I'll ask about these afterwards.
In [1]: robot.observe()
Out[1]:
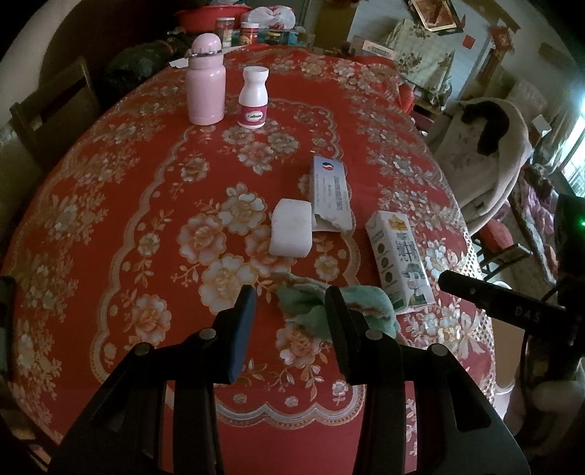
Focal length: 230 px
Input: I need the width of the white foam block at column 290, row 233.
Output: ~4.1 centimetres
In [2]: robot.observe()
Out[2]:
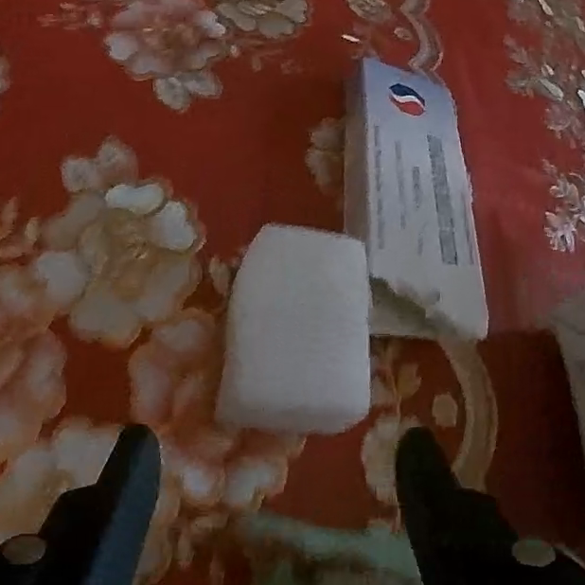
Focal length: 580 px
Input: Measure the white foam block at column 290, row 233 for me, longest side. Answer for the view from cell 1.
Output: ~6.3 centimetres
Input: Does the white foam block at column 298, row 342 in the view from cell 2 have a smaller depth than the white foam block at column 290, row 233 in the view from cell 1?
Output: yes
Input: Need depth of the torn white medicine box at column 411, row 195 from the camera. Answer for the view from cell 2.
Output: ~21.0 centimetres
